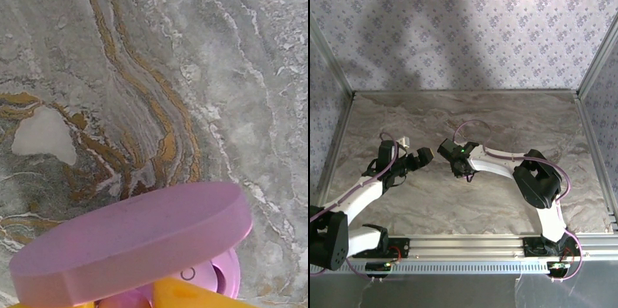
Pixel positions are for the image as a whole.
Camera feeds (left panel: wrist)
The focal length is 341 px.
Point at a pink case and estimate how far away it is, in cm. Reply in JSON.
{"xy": [229, 273], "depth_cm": 10.8}
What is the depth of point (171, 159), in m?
0.118
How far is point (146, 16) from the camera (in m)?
0.112
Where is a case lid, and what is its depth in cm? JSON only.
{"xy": [133, 240], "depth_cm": 6.8}
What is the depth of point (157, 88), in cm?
11.5
